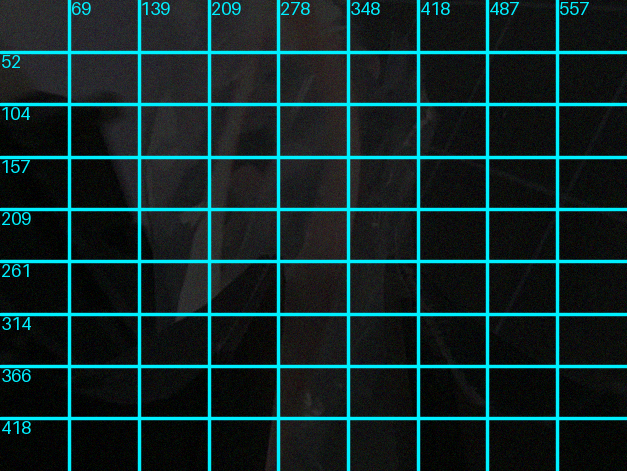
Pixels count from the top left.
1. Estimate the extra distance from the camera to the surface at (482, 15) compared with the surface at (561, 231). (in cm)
Something like 10.2 cm.
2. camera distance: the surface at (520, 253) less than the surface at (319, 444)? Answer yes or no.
Yes
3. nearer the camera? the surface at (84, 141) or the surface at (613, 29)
The surface at (84, 141) is nearer.
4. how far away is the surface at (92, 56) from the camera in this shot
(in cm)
I'd say 73.6 cm.
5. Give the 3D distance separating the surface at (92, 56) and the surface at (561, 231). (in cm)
I'd say 61.6 cm.
